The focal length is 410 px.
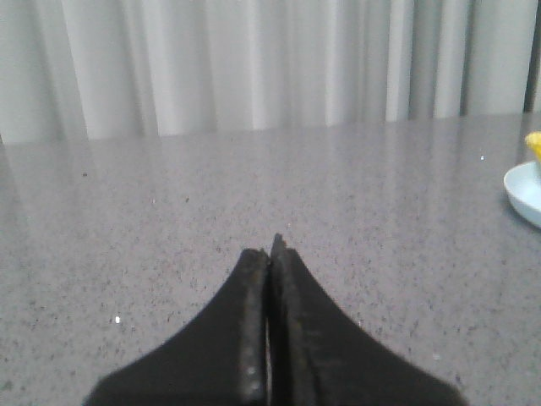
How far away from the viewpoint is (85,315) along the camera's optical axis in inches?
10.80

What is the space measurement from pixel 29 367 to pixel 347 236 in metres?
0.241

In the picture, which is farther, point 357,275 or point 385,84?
point 385,84

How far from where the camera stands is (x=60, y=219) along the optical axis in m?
0.429

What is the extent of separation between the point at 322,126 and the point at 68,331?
583 mm

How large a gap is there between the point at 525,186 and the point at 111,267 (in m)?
0.383

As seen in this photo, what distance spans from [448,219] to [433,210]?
0.023 meters

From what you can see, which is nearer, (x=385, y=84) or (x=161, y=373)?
(x=161, y=373)

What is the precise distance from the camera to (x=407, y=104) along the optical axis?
753 millimetres

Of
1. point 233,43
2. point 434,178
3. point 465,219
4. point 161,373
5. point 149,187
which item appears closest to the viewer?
point 161,373

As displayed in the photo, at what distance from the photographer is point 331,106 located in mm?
745

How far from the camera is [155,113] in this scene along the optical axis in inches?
29.78

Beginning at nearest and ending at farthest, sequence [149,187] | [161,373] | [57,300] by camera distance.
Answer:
[161,373] < [57,300] < [149,187]

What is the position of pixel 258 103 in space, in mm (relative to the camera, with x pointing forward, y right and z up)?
(738, -23, 143)

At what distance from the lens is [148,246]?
1.179 ft

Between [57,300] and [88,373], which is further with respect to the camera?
[57,300]

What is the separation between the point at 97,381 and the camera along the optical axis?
0.222 meters

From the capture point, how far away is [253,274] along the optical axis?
0.102 m

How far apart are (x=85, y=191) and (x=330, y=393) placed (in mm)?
506

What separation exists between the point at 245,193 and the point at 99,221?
15.2cm

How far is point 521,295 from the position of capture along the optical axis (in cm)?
26.5

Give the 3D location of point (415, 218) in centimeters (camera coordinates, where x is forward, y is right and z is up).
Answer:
(37.7, 13.1, -3.1)

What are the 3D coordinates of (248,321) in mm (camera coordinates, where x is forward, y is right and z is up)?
(79, -4, -26)
